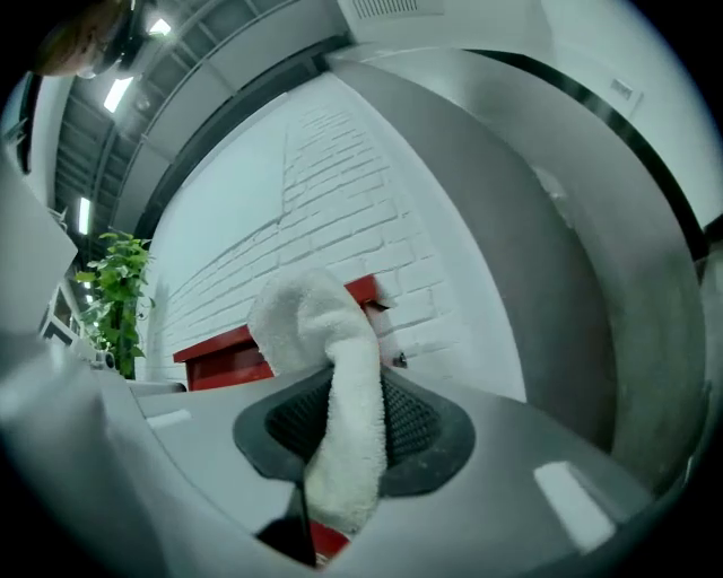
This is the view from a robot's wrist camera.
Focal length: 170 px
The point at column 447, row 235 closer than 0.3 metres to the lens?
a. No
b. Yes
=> a
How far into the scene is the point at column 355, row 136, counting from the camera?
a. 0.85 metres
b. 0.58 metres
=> b
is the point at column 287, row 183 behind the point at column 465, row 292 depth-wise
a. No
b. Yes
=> b
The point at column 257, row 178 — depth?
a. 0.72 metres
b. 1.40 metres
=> a
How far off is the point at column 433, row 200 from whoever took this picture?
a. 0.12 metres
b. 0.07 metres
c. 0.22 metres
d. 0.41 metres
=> d
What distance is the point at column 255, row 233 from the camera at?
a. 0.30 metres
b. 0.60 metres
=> b
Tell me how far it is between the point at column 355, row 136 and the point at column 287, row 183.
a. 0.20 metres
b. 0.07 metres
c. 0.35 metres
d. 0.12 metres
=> c
